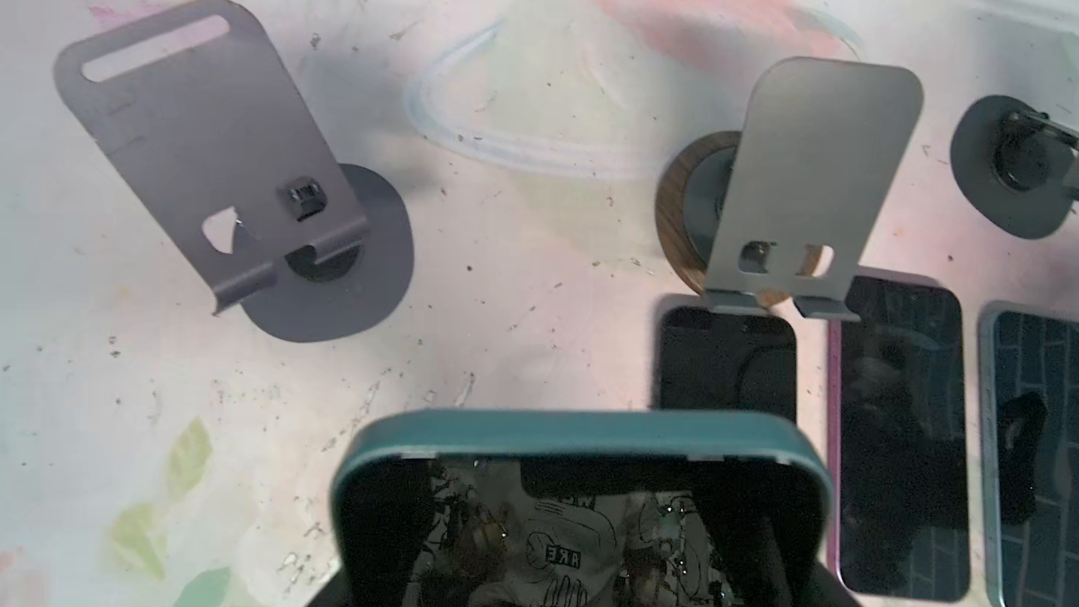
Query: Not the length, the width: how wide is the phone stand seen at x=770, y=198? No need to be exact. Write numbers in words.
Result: Four inches
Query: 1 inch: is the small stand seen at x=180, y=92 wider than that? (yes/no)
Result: Yes
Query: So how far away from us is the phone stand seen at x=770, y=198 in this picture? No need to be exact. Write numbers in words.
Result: Eight inches
